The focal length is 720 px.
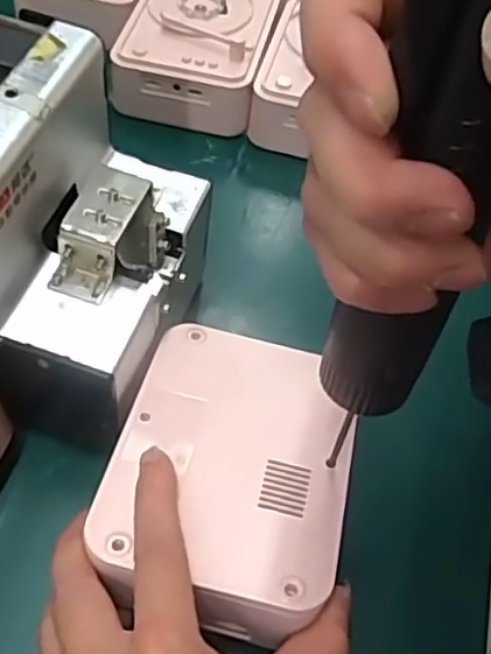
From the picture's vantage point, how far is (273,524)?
0.288m

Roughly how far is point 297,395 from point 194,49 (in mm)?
266

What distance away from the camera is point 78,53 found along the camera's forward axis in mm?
305

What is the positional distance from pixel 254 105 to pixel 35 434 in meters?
0.258

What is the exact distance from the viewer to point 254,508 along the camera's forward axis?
0.292 m

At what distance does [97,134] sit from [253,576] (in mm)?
220

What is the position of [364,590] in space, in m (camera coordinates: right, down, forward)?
(0.055, 0.123, 0.338)

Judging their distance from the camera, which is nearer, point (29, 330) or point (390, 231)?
point (390, 231)

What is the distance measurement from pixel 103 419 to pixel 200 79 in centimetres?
24.1

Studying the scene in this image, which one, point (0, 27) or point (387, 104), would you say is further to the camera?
point (0, 27)

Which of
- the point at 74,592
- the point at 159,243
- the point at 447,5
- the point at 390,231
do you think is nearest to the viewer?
the point at 447,5

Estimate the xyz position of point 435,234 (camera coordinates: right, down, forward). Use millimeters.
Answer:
(46, -22, 177)

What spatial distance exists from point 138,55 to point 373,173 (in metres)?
0.350

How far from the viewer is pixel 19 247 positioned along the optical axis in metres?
0.321

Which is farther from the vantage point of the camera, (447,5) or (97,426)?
(97,426)

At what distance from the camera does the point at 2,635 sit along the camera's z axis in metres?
0.310

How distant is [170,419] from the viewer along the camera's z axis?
0.319m

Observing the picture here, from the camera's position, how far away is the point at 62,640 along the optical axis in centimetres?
25.1

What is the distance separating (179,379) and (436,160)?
7.50 inches

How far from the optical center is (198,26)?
49.6 centimetres

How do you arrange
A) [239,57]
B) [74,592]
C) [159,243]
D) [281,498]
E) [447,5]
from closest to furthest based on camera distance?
[447,5], [74,592], [281,498], [159,243], [239,57]

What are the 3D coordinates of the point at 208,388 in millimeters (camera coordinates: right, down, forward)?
(-17, 28, 333)

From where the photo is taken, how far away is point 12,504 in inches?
13.34
